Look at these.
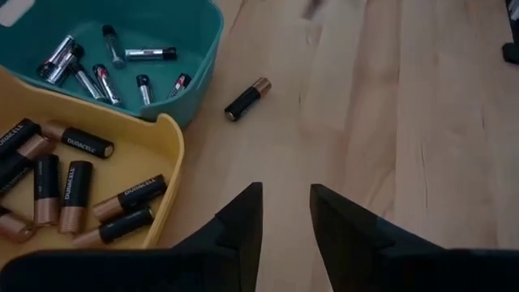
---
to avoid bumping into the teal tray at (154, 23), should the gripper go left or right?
right

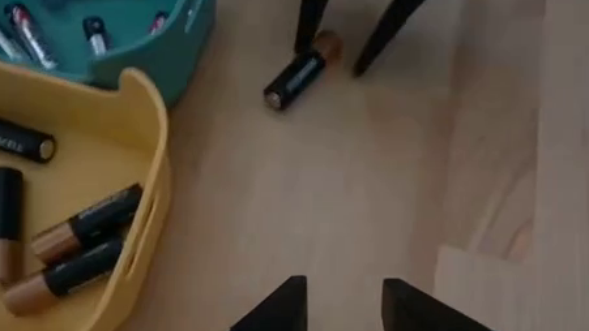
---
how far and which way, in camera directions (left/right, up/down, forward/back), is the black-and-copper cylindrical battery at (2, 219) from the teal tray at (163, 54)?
left by 6.7 cm, down by 6.4 cm and forward by 0.5 cm

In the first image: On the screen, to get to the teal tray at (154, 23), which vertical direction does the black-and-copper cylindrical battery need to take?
up

